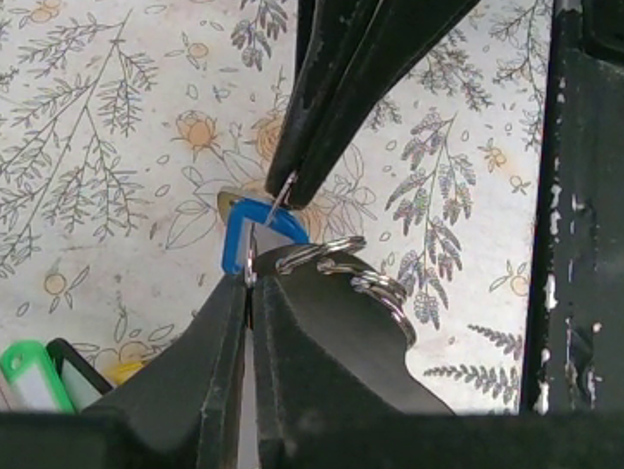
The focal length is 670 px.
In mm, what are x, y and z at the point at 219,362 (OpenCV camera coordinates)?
(-13, 18, 95)

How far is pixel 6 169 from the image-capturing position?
0.860ft

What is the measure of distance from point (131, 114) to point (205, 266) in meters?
0.080

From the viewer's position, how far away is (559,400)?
0.258m

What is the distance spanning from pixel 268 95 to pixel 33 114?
103 mm

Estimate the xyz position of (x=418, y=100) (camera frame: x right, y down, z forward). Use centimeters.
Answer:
(5.0, -6.3, 31.8)

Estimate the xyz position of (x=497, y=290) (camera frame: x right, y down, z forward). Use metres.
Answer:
(0.074, 0.022, 0.276)

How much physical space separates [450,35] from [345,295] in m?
0.224

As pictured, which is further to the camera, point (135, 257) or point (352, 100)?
point (135, 257)

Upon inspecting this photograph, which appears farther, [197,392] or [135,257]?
[135,257]

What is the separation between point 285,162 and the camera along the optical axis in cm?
15.0

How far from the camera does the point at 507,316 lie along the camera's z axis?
272mm

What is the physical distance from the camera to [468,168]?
0.304 m

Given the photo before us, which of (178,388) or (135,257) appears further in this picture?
(135,257)

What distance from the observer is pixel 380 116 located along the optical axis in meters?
0.310

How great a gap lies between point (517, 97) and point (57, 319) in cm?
23.4

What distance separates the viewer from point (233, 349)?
0.103 m

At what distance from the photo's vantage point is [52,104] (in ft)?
0.923

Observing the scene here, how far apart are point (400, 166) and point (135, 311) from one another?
13.1cm

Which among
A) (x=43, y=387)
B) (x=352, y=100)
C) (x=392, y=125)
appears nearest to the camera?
(x=352, y=100)

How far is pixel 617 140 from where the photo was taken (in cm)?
32.6

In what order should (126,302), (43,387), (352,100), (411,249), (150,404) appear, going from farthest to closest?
(411,249) → (126,302) → (43,387) → (352,100) → (150,404)

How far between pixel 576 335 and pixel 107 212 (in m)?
0.191
